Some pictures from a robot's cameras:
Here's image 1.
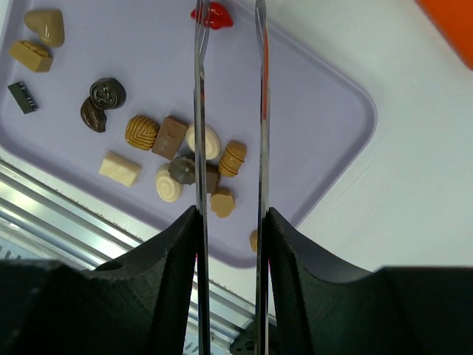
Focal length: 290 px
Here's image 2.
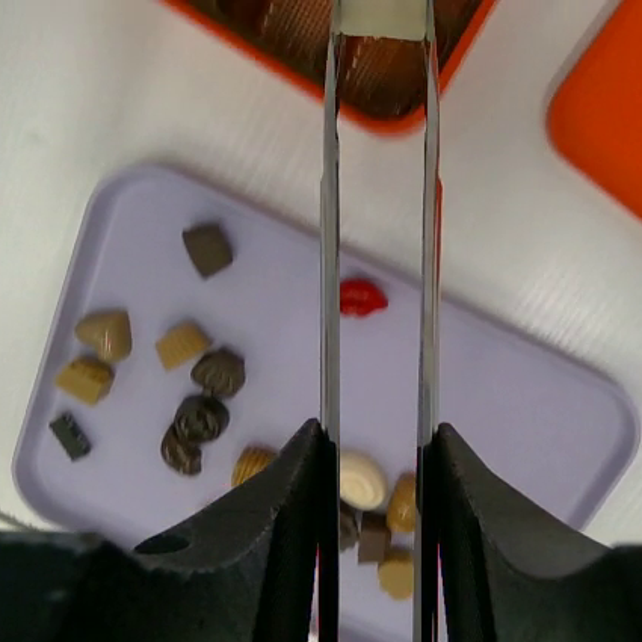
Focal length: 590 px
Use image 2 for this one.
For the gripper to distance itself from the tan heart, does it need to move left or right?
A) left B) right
B)
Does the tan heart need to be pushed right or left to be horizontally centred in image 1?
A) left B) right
B)
